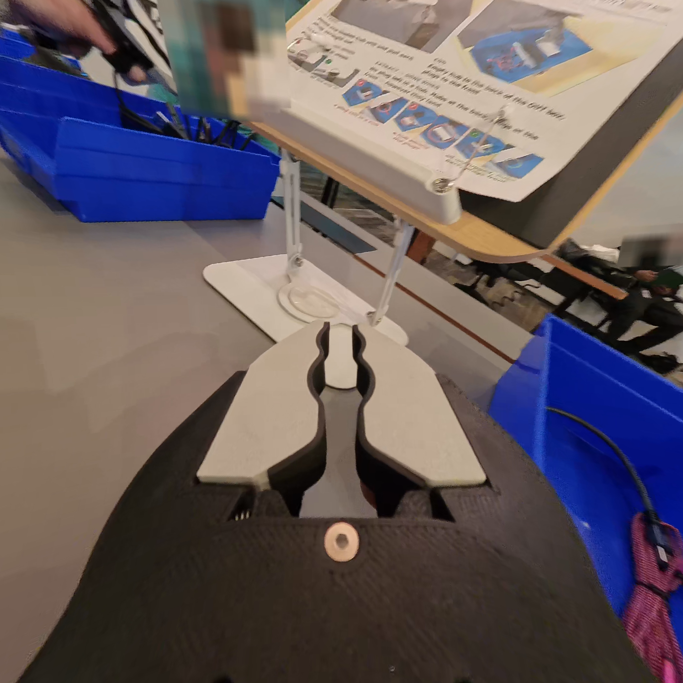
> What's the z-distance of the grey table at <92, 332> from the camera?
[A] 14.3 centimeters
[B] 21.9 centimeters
B
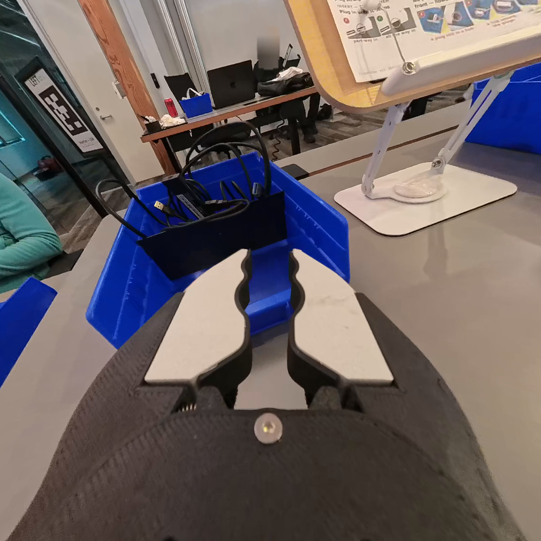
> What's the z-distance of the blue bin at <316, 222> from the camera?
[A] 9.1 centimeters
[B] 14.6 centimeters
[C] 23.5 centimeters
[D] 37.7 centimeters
C
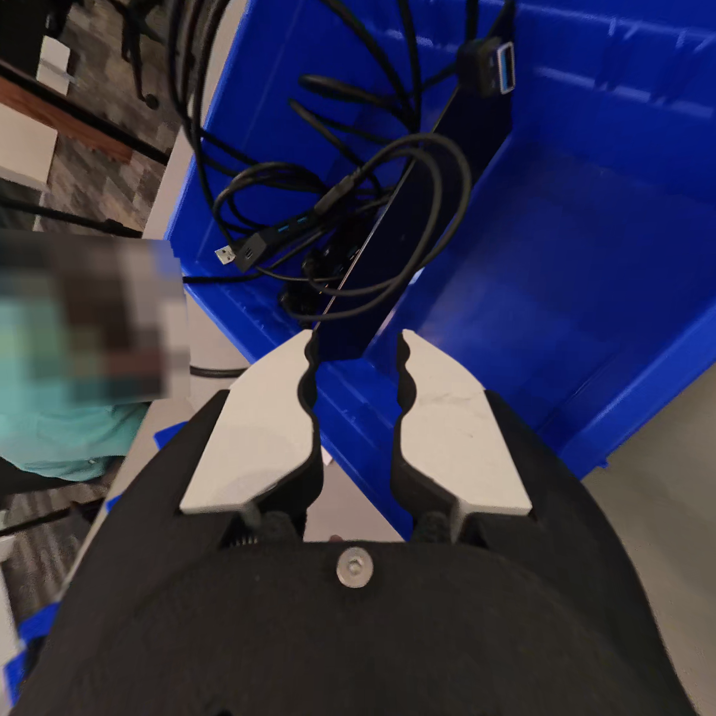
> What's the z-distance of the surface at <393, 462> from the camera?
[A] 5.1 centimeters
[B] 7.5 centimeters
B
